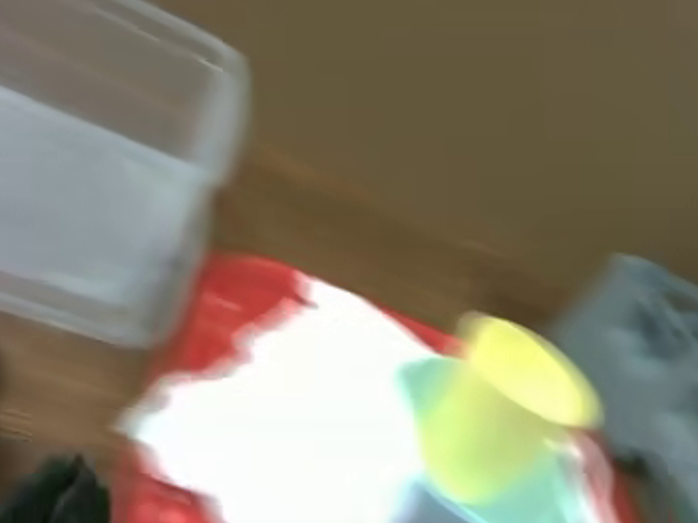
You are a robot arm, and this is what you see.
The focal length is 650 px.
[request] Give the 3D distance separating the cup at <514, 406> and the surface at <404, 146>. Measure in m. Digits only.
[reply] 0.365
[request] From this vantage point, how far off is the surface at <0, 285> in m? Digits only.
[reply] 0.322
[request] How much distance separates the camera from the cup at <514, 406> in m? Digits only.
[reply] 0.305
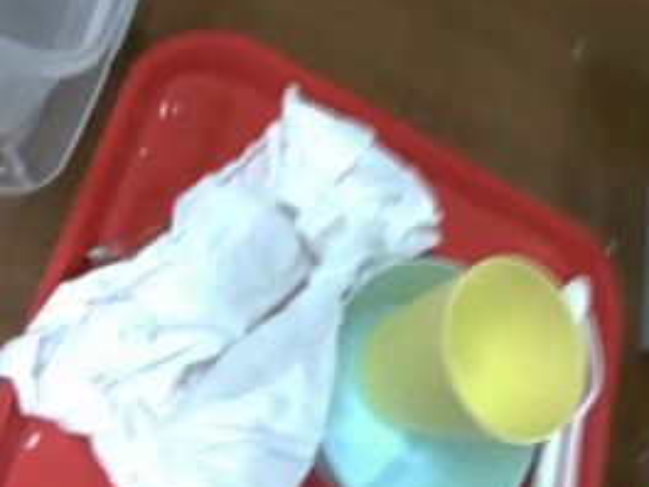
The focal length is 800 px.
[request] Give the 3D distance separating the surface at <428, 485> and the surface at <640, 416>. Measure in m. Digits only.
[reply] 0.175
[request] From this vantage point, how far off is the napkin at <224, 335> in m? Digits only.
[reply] 0.338
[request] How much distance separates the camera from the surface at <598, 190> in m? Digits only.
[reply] 0.494
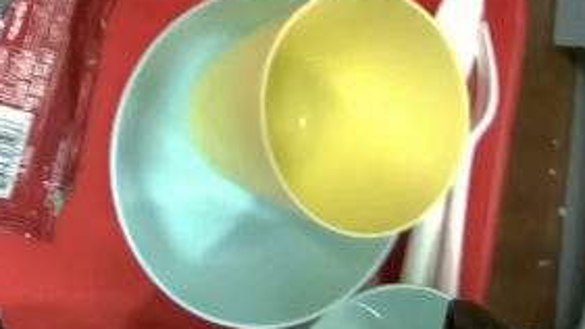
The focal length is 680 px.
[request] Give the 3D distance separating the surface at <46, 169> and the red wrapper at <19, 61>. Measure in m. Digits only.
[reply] 0.040
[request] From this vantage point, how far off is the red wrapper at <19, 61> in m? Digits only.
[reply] 0.229
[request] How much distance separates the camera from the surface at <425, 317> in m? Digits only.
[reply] 0.295
